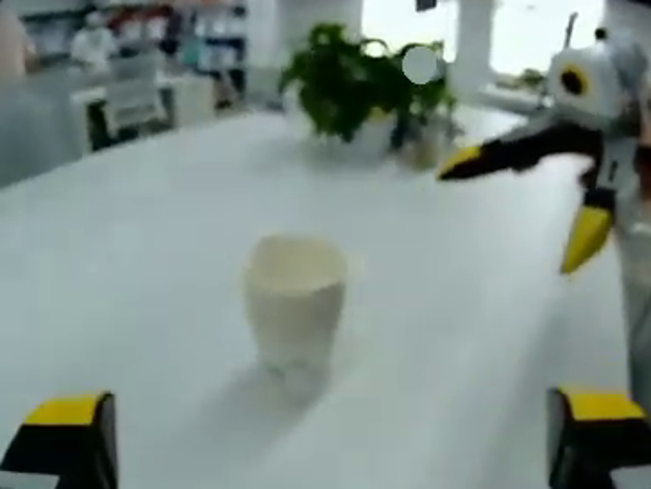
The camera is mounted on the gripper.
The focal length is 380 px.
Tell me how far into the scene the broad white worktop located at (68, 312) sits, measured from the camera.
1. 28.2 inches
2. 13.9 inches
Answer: 2
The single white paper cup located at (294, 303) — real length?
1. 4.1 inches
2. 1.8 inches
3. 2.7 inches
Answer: 1
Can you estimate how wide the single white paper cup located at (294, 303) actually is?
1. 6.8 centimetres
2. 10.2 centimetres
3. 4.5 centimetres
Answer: 1
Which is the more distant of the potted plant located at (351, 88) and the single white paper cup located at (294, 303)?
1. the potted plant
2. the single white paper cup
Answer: 1
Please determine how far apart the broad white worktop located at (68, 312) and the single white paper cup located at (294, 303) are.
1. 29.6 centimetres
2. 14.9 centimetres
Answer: 1
